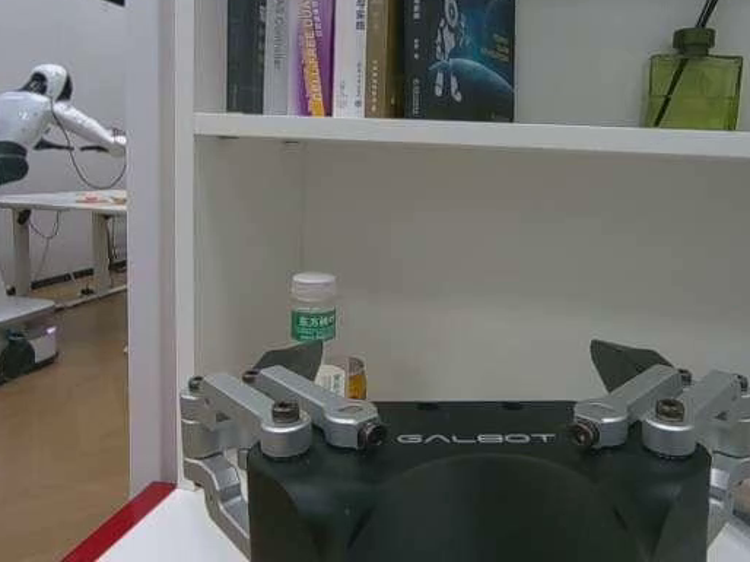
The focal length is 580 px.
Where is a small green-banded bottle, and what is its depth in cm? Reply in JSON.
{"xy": [704, 101], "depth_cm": 59.3}
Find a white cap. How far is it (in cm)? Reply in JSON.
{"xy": [311, 285], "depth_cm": 51.0}
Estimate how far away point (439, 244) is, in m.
0.700
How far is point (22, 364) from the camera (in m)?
2.569
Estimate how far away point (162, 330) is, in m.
0.791
